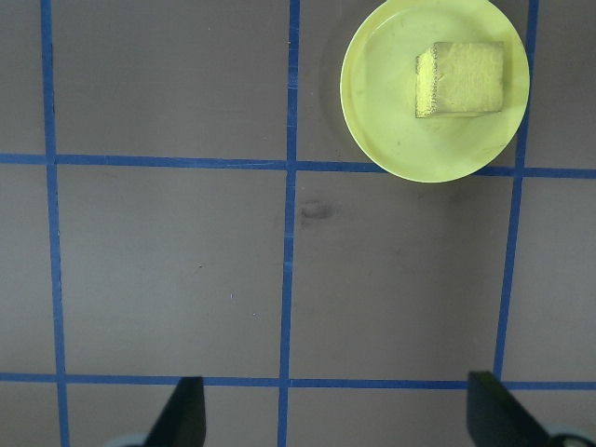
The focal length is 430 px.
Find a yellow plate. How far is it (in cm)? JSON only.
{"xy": [421, 149], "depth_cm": 44.1}
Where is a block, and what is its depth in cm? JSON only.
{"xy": [458, 74], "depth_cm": 38.0}
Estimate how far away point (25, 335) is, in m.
0.463
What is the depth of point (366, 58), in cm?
42.6
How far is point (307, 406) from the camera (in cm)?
48.4
